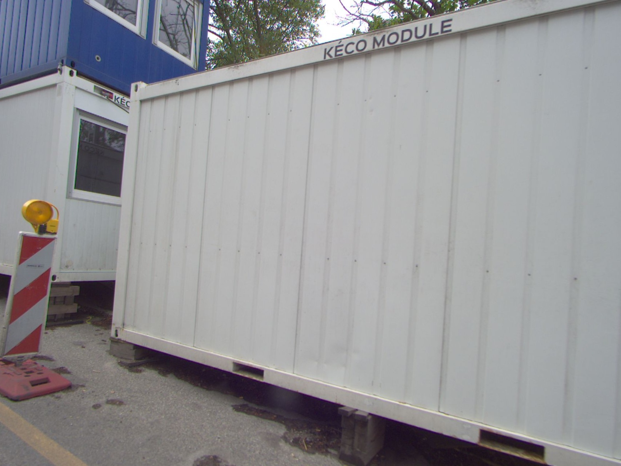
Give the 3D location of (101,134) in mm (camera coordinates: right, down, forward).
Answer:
(-4423, -1992, 8159)

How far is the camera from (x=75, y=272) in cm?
541

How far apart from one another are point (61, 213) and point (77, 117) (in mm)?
1306

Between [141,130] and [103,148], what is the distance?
509 centimetres

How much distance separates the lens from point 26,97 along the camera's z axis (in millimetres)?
5701

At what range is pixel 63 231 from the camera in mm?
5161

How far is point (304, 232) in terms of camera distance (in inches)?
125

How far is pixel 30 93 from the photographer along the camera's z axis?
5.66m

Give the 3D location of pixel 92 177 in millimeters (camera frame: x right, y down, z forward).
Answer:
(-4264, -1026, 7523)

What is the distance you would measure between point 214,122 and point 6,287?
19.9 ft

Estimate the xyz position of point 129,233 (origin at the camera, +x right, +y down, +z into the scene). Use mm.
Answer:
(-2040, 8, 4306)

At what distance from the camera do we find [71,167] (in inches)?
210

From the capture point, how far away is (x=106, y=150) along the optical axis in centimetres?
843

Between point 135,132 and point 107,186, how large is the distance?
4.07 m

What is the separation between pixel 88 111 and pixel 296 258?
14.0 ft

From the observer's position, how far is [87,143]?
8.79 m

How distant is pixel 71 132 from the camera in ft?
17.5

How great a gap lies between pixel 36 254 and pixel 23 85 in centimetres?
374
